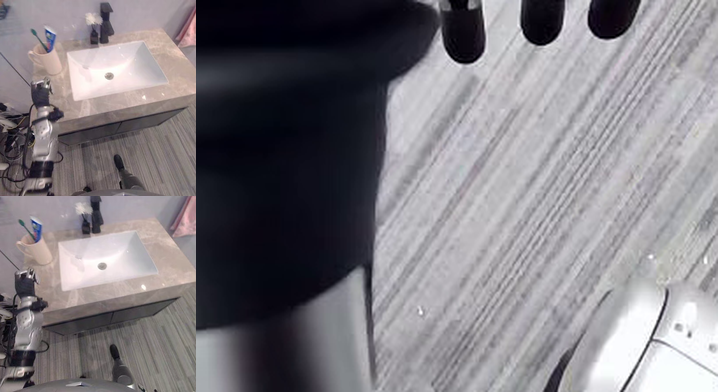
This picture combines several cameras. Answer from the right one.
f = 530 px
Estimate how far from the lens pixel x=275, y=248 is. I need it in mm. About 66 millimetres.
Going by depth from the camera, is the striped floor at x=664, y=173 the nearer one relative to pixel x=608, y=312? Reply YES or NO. NO.
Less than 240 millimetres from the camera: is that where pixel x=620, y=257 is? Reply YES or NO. NO.
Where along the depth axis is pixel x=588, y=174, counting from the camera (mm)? The depth is 600 millimetres.
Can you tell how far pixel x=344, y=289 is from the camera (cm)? Around 7.5 centimetres.
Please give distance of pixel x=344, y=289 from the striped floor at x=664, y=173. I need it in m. I'd say 0.552 metres.
